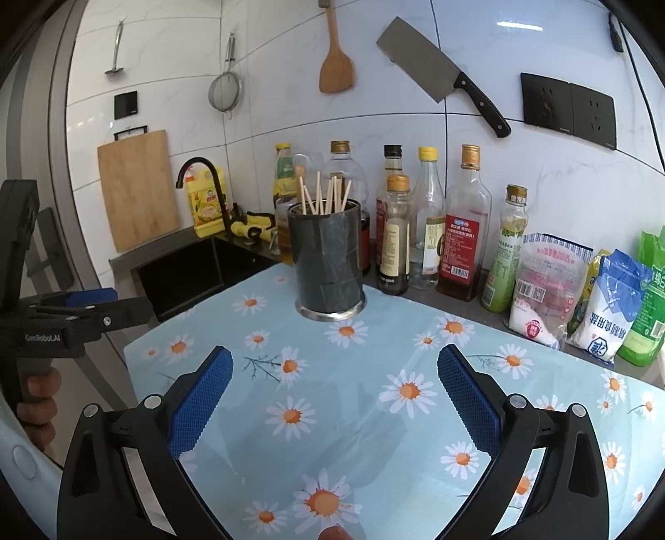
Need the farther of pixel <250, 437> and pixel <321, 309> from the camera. pixel <321, 309>
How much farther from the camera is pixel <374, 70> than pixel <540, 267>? 10.3 centimeters
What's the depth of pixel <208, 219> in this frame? 80.3 centimeters
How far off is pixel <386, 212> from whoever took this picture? 39.0 centimeters
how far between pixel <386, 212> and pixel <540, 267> 25.5 centimeters
